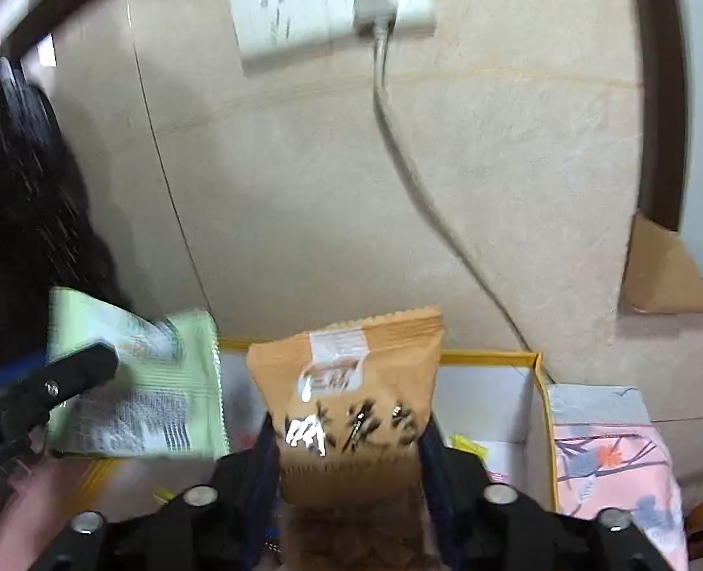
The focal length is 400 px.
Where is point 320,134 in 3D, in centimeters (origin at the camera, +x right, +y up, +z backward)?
(-2.8, 13.7, -34.0)

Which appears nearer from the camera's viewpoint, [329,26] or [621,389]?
[329,26]

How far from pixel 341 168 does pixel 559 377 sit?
1.070ft

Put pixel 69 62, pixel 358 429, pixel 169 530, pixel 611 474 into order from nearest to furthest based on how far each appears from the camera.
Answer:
1. pixel 169 530
2. pixel 358 429
3. pixel 611 474
4. pixel 69 62

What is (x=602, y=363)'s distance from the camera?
0.373 m

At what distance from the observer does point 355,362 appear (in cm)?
10.3

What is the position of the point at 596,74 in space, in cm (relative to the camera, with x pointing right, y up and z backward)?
(20.0, 18.0, -24.4)

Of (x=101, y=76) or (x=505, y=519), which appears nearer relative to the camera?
(x=505, y=519)

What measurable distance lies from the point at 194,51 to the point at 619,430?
22.62 inches

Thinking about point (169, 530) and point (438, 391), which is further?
point (438, 391)

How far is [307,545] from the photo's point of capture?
0.293 ft

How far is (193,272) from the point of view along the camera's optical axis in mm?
461

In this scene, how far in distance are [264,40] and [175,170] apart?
0.177 m

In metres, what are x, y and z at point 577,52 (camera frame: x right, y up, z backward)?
(0.182, 0.195, -0.241)

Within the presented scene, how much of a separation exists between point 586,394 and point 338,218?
33.4cm

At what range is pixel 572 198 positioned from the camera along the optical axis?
304mm

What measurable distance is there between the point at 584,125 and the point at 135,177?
0.474m

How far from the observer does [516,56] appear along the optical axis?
26.0 cm

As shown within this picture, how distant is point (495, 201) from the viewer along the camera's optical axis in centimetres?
32.8

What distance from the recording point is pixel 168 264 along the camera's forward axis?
0.467 metres

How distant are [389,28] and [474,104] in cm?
9.4

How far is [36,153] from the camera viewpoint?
0.325 meters

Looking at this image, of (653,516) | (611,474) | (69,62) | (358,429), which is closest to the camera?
(358,429)
